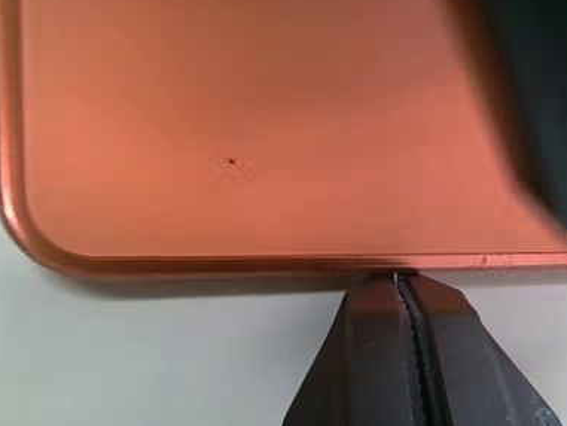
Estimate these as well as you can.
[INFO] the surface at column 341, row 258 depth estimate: 3.7 inches
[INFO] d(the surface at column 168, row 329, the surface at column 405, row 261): 1.5 inches
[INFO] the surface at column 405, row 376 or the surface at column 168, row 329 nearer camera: The surface at column 405, row 376
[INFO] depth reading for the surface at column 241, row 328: 3.7 inches
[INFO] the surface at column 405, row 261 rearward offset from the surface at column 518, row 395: 1.1 inches
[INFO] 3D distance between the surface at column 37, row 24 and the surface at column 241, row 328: 2.1 inches
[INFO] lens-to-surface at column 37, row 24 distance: 3.5 inches
